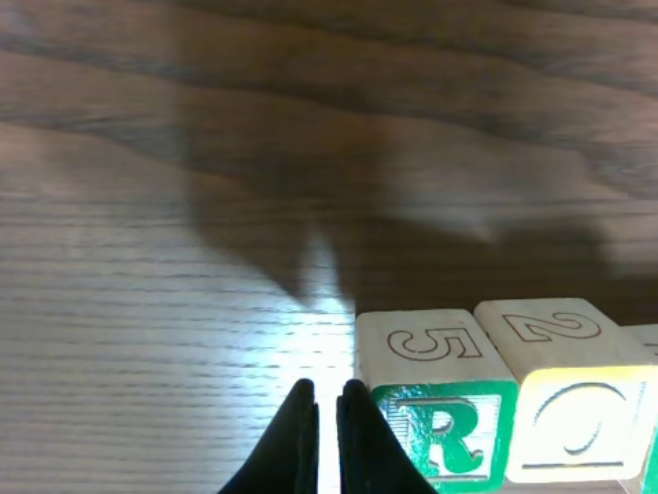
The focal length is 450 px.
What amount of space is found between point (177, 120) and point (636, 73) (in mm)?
102

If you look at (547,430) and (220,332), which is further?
(220,332)

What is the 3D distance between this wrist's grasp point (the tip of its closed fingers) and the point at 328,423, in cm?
3.7

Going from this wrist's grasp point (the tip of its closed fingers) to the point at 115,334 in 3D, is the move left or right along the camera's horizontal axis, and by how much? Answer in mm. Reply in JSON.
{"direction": "left", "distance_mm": 54}

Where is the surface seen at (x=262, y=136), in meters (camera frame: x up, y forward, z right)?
(0.025, 0.100, -0.015)

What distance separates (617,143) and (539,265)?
0.109ft

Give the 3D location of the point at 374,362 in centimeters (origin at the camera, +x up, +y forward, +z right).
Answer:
(-2.4, 9.4, 1.0)

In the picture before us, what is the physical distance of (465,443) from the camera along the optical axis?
9.1 cm

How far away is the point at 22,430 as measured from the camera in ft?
0.409

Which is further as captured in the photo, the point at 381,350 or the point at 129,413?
the point at 129,413

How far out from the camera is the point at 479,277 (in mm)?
113

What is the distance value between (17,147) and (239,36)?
56 millimetres

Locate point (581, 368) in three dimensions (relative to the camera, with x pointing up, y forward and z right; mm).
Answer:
(-24, 88, 50)

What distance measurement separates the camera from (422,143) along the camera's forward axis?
0.333 ft

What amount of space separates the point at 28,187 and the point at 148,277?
3.4cm

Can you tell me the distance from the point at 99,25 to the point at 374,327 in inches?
3.52

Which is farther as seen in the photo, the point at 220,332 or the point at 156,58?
the point at 220,332

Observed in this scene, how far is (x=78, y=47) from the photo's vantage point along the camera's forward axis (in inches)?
3.62

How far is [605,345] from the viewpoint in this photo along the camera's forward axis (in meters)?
0.095

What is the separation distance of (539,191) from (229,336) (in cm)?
8.5

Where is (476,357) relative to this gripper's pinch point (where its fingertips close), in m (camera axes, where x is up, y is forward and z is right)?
(0.010, 0.000, 0.033)

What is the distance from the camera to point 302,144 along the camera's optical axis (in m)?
0.101

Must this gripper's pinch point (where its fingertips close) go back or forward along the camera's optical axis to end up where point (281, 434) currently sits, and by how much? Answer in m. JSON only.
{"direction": "back", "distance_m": 0.026}

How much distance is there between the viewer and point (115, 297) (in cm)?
11.2

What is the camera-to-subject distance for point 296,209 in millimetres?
106
